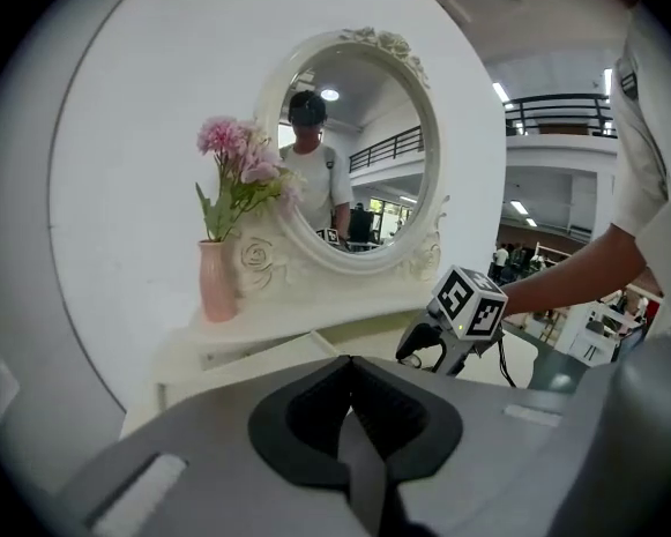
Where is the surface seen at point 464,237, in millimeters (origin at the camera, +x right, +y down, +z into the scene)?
(547, -137, 626)

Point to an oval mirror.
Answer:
[350, 146]

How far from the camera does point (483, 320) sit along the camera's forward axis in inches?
6.64

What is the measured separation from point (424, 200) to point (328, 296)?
418mm

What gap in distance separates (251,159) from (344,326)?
416 mm

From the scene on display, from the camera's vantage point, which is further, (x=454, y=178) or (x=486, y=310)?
(x=454, y=178)

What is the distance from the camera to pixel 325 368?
3.48 inches

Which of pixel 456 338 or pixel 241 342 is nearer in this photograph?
pixel 456 338

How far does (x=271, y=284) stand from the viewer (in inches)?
14.43

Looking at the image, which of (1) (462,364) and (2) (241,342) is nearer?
(1) (462,364)

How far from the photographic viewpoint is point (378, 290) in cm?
48.3

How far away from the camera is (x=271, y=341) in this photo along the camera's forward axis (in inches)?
10.16

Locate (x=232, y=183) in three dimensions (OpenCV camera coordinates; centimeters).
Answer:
(-14.0, -11.5, 20.6)

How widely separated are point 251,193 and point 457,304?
31.3 cm

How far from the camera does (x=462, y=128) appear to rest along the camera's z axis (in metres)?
0.451

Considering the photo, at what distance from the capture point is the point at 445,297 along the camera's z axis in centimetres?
21.8

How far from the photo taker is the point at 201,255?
238 mm

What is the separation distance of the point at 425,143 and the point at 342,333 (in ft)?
2.097
